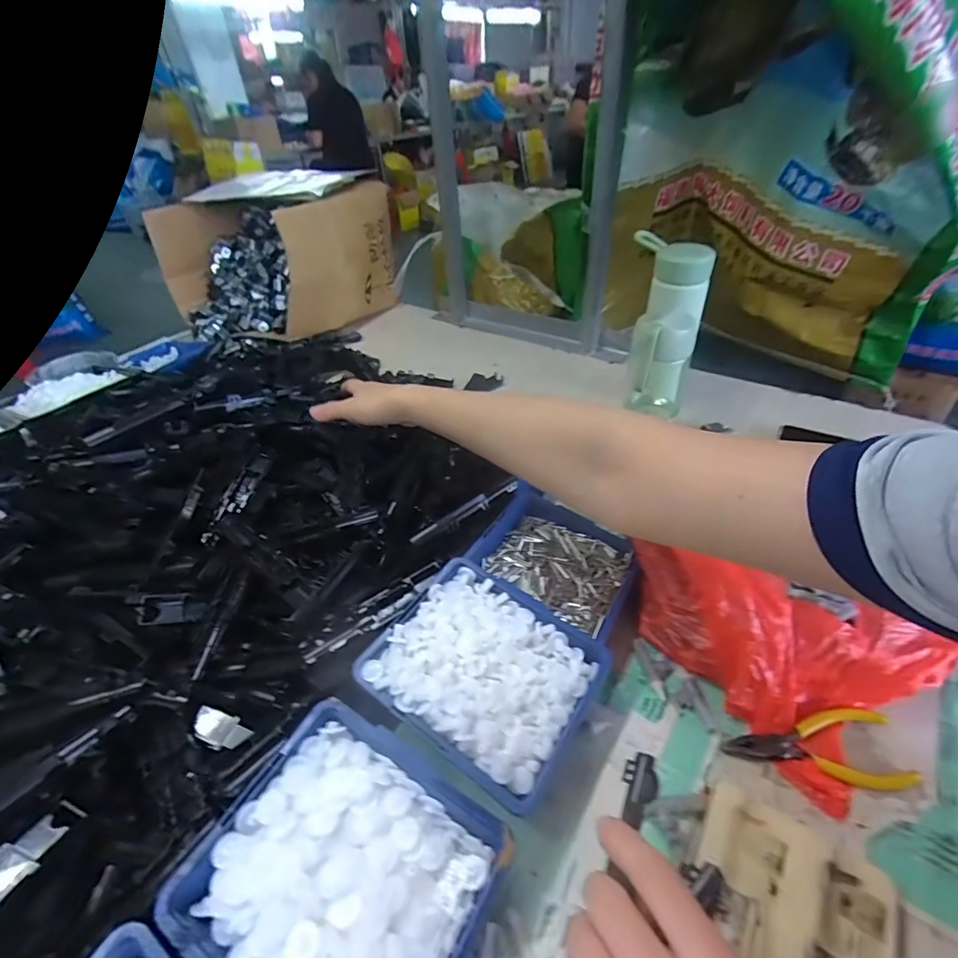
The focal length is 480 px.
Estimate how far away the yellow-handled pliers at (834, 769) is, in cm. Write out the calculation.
Edges: (732, 737), (920, 785)
Physical size across the view ≈ 12.8 cm
Size in pixels = sqrt((920 - 732)^2 + (785 - 737)^2) = 194 px
Depth = focal length * physical size / size in pixels = 480 * 12.8 / 194 = 31.7 cm
